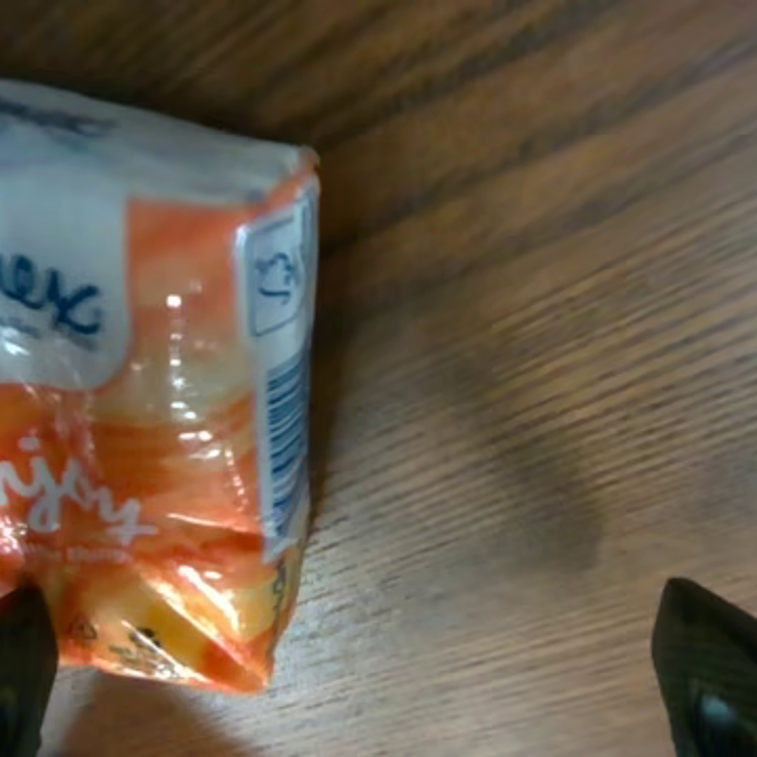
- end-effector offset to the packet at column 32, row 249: Left by 1.2in, up by 2.2in and back by 0.3in
